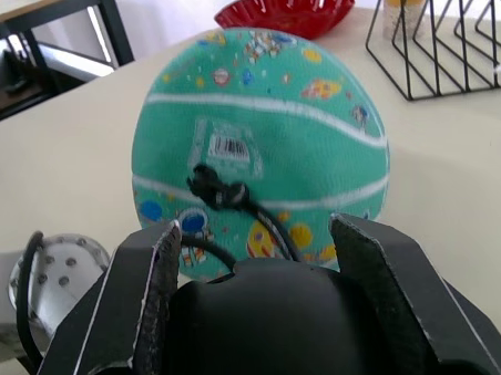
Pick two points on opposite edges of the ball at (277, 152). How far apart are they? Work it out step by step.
Real span ≈ 15.1 cm
Edges: (142, 107), (385, 188)
Apparent span = sqrt((385 - 142)^2 + (188 - 107)^2) = 256 px
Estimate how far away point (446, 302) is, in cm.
6.2
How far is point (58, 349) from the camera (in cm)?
6.1
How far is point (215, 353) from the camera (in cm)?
6.8
